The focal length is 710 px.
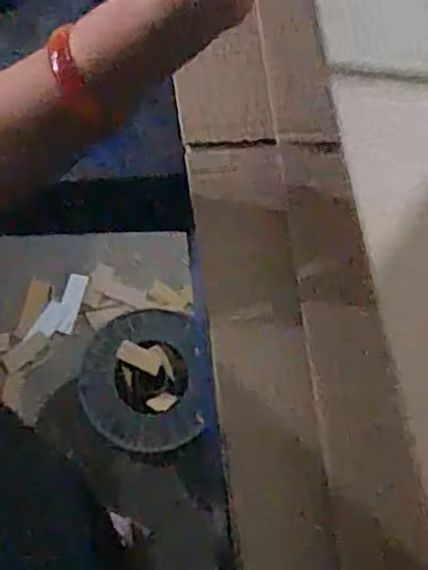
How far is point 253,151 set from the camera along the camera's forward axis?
1.463ft

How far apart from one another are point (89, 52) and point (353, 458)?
25.3cm

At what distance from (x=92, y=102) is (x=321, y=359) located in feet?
0.614

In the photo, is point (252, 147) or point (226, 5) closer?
point (226, 5)

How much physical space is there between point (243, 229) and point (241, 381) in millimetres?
87

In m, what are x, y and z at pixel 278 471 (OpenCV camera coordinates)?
(0.034, 0.098, 0.399)

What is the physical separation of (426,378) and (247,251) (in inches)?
4.59

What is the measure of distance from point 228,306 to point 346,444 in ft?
0.313

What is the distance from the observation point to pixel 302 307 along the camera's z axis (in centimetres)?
40.1

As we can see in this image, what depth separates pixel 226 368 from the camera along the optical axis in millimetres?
403

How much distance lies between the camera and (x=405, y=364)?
0.390 meters

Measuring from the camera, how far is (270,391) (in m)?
0.401

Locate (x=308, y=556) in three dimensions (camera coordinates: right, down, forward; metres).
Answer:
(0.048, 0.138, 0.392)

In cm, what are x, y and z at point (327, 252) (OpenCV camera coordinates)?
(6.4, -1.9, 40.3)

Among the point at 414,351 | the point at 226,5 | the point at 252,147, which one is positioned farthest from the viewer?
the point at 252,147

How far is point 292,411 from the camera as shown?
399 millimetres

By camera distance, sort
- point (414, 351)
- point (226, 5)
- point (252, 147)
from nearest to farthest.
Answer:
point (226, 5) < point (414, 351) < point (252, 147)

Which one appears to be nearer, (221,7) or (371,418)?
(221,7)

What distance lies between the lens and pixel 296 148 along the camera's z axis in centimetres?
44.3

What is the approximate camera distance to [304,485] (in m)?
0.397

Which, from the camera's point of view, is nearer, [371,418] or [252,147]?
[371,418]

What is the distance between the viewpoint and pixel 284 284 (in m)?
0.403

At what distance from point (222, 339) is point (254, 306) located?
26 mm
